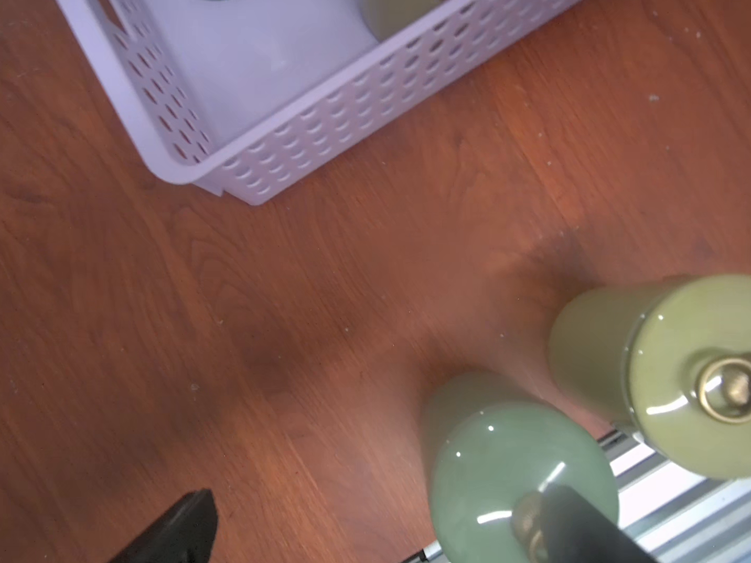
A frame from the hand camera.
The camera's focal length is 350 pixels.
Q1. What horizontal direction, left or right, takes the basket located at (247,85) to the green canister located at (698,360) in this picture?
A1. Right

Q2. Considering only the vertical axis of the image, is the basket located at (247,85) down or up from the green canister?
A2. Up

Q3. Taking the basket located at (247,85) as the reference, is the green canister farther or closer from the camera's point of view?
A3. Closer

